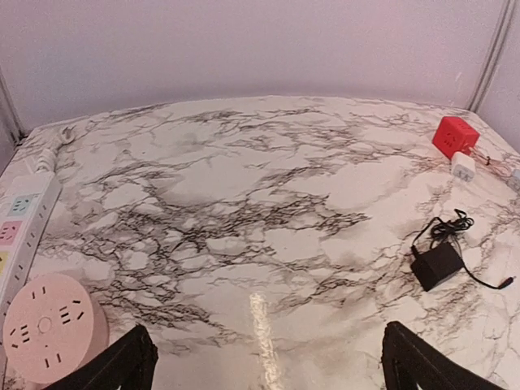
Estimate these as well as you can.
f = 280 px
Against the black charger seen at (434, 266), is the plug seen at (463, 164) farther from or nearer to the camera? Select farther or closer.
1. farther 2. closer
1. farther
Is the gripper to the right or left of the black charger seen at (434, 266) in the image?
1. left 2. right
1. left
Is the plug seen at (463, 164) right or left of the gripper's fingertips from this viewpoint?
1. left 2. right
2. right
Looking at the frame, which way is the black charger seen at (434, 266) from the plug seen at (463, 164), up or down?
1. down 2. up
1. down
